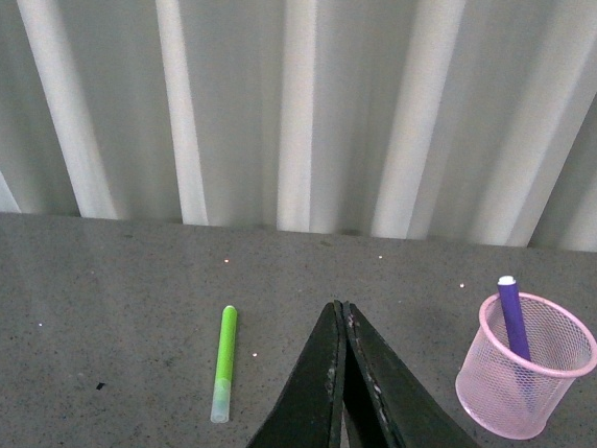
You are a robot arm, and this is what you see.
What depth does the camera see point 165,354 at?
The depth is 41.9 cm.
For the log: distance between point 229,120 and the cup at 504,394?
~44.1 cm
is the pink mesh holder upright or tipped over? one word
upright
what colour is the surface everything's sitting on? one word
grey
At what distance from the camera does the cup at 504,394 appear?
It's 34.0 cm away.
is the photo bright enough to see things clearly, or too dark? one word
bright
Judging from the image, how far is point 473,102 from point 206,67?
Around 34.5 cm, point to point.
